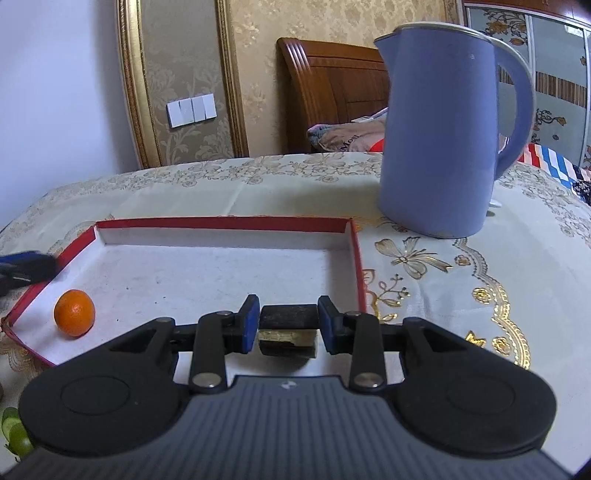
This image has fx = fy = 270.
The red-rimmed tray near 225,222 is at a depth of 27 cm.
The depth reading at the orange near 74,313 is 17 cm.
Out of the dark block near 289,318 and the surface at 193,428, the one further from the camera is the dark block near 289,318.
